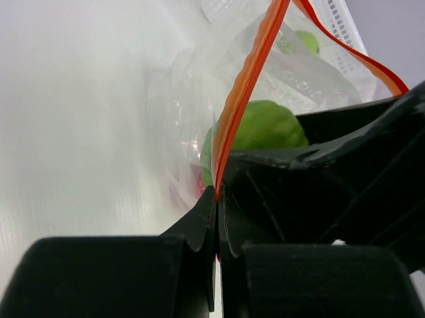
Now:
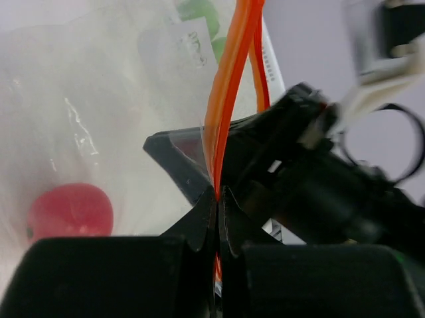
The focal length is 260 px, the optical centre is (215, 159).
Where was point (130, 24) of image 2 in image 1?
[205, 25]
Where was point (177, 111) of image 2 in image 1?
hidden
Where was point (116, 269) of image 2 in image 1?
on the gripper
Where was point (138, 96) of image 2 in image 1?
[215, 91]
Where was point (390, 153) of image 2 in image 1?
out of view
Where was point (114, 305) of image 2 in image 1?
on the gripper
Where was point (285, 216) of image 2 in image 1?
moved
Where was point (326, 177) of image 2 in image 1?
moved
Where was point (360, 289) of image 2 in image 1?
on the gripper
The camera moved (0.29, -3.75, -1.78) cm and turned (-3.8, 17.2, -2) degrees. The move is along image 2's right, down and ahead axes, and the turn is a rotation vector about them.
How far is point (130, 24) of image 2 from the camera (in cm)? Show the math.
Same point in image 1: (205, 25)
Lens distortion: small
With the camera's turn undone = (205, 25) rotated by (3.8, -17.2, 2) degrees = (127, -8)
Parallax in y = -8 − 24 = -32 px
Pixels from centre = -8 − 159 = -167 px
Depth = (focal length × move down − pixels from centre × move ahead) ÷ parallax = (260 × (-3.75) − (-167) × (-1.78)) ÷ (-32) = (-975 − 297.26) ÷ (-32) = -1272.26 ÷ (-32) = 39.8 cm
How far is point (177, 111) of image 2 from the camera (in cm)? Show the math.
Same point in image 1: hidden, so can't triangulate
Estimated depth ≈ 45.8 cm
